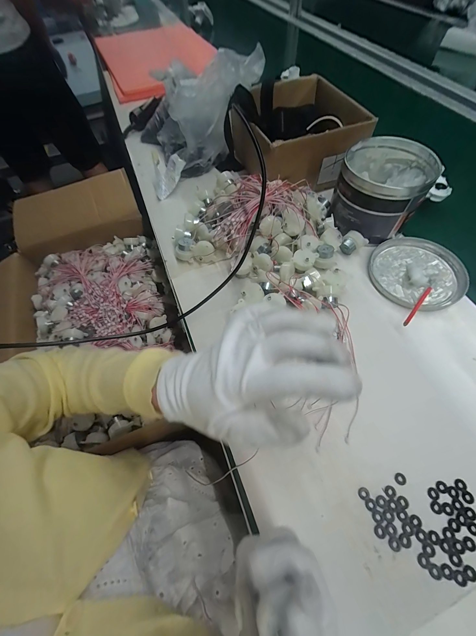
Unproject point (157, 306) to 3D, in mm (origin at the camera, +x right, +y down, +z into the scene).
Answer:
(-161, -22, 503)

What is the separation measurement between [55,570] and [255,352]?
19.4 centimetres

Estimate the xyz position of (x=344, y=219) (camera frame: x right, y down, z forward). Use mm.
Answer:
(169, -156, 396)

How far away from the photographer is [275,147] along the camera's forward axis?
38.4 cm

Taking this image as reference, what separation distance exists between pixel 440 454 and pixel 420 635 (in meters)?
0.14

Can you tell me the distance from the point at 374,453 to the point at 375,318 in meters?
0.17

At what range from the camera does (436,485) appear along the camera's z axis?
0.25m

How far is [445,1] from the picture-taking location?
37.15 inches

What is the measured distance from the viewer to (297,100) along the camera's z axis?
503 millimetres

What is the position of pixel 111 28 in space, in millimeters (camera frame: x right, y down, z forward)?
(-561, -1279, 1110)

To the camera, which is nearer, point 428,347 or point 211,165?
point 428,347

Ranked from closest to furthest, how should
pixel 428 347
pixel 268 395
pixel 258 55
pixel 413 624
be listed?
pixel 268 395, pixel 413 624, pixel 428 347, pixel 258 55

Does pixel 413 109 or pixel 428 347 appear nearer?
pixel 428 347

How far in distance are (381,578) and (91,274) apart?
0.62 meters

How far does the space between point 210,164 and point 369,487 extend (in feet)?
1.92

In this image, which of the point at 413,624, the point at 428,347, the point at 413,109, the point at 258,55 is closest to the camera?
the point at 413,624

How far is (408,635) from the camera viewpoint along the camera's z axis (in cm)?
20.1

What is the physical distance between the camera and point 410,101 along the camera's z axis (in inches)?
27.49

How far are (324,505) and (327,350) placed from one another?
0.587ft

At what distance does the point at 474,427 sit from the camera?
0.28 m

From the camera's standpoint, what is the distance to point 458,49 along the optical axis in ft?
2.67

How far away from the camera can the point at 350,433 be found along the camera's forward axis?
10.92 inches

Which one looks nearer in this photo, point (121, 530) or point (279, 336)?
point (279, 336)
